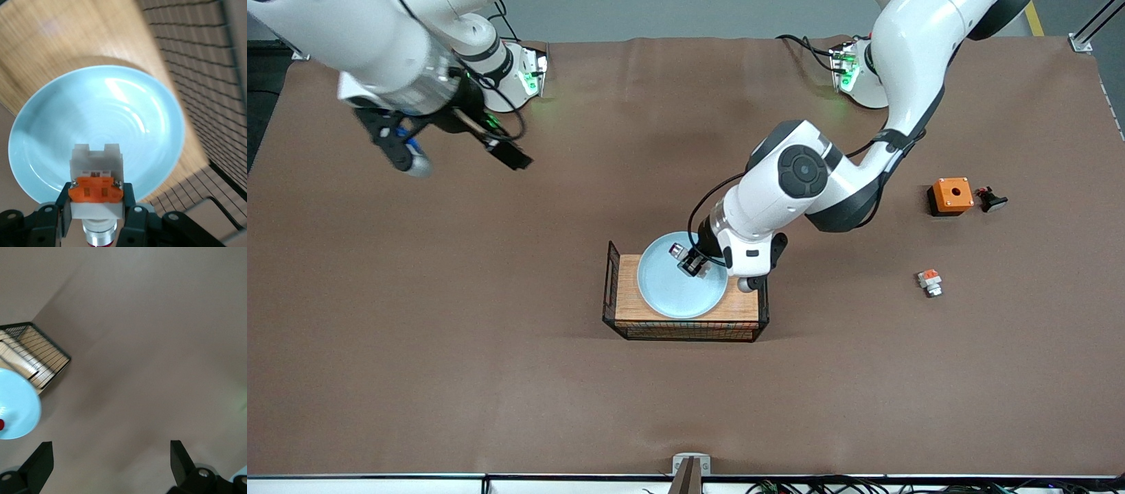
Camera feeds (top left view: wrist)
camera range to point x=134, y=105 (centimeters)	20.7
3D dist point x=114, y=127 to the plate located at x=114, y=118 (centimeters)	1.0
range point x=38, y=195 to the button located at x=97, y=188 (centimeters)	11.8
